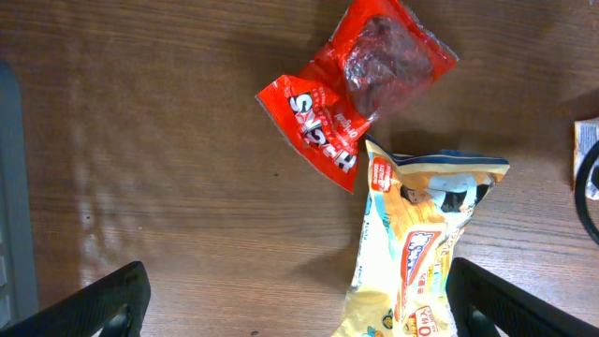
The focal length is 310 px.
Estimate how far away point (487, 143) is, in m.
0.296
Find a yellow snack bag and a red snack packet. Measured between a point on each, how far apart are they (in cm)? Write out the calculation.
Yellow snack bag: pixel (429, 188), depth ≈ 24.6 cm
Red snack packet: pixel (381, 60), depth ≈ 24.3 cm
Difference across the image ≈ 11.0 cm
Depth difference = 24.6 - 24.3 = 0.3 cm
Straight-line distance = √(difference across the image² + depth difference²) = √(11.0² + 0.3²) = 11.0 cm
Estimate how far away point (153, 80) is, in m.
0.276
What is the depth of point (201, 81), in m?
0.278
